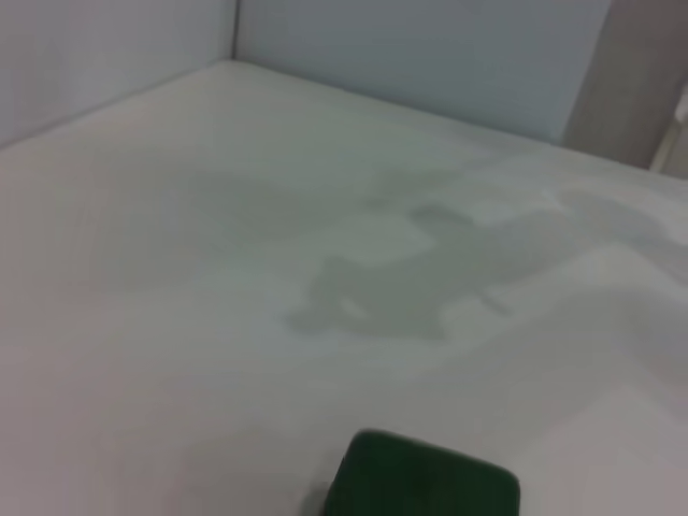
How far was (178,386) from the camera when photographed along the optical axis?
0.301 metres

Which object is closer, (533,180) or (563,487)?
(563,487)

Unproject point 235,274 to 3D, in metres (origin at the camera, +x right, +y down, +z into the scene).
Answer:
(-0.060, 0.008, 0.391)

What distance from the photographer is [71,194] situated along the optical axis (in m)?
0.437

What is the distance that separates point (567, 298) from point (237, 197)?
0.240 m

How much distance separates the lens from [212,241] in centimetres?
41.9

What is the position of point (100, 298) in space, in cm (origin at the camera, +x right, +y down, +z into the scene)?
(-12.5, 2.0, 34.8)

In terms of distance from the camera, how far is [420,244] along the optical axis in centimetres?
46.7

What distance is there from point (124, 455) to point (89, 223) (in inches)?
7.56

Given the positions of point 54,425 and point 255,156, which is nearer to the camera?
point 54,425

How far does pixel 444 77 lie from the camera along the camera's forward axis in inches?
28.35

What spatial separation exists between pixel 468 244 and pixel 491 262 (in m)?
0.026

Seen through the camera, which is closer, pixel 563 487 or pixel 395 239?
pixel 563 487

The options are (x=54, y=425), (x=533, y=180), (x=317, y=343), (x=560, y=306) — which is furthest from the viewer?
(x=533, y=180)

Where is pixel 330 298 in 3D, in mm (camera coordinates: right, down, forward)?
(-4, 22, 386)

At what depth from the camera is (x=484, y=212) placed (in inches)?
21.06

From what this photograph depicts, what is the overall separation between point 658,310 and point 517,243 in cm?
10.6

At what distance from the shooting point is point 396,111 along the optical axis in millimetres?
724

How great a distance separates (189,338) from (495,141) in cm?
46.4

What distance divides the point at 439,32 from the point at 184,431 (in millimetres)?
553

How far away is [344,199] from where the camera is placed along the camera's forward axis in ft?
1.673

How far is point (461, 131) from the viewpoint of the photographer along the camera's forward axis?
0.701 m

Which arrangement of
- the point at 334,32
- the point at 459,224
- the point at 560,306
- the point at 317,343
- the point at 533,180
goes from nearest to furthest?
the point at 317,343 → the point at 560,306 → the point at 459,224 → the point at 533,180 → the point at 334,32
